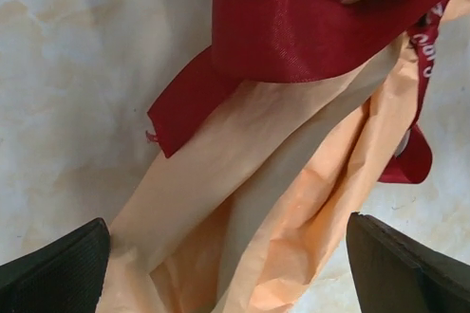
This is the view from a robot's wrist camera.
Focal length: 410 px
the red ribbon seen at (x=291, y=37) horizontal side vs hand:
right
remaining stroke from the jaw tips to the red ribbon seen at (x=291, y=37):
3.5 cm
